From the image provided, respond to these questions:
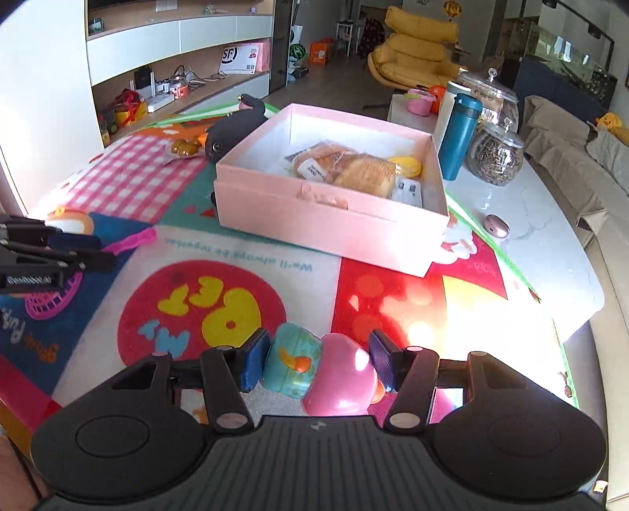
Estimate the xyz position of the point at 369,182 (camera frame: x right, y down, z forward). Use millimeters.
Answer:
(48, -77, 264)

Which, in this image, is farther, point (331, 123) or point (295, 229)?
point (331, 123)

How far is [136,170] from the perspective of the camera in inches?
13.02

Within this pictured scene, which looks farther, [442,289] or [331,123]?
[331,123]

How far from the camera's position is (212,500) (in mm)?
34

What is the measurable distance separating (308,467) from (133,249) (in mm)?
270

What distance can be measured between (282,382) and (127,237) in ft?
0.792

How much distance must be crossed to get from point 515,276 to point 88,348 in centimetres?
44.6

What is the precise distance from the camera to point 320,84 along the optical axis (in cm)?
262.1

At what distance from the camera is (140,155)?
0.356 m

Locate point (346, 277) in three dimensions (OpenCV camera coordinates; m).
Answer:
(0.023, 0.011, 0.244)

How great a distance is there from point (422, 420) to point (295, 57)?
311.5cm

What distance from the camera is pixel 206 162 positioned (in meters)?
0.356

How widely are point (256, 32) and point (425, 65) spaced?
52.35 inches

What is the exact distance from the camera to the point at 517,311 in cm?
26.0

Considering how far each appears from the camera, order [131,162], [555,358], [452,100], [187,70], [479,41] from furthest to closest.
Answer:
1. [479,41]
2. [187,70]
3. [452,100]
4. [131,162]
5. [555,358]

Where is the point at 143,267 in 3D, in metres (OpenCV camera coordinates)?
(-0.156, 0.002, 0.229)

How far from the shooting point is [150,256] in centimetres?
23.8

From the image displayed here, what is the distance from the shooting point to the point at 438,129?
680mm

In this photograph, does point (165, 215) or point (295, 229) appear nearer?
point (295, 229)

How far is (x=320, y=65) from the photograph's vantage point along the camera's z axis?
11.261 ft

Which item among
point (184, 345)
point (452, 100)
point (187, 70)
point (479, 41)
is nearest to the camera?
point (184, 345)

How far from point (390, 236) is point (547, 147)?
1.878 m
